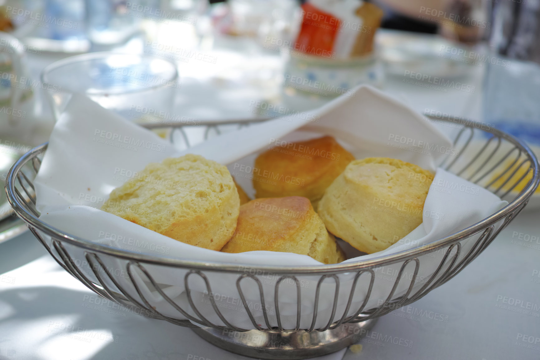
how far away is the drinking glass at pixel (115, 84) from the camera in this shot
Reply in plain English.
Relative to the camera, the drinking glass at pixel (115, 84) sits at a depth of 399 millimeters.
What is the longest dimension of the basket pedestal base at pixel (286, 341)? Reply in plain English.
The longest side of the basket pedestal base at pixel (286, 341) is approximately 74 millimeters.
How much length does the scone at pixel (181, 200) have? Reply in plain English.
The actual length of the scone at pixel (181, 200) is close to 56 millimeters.
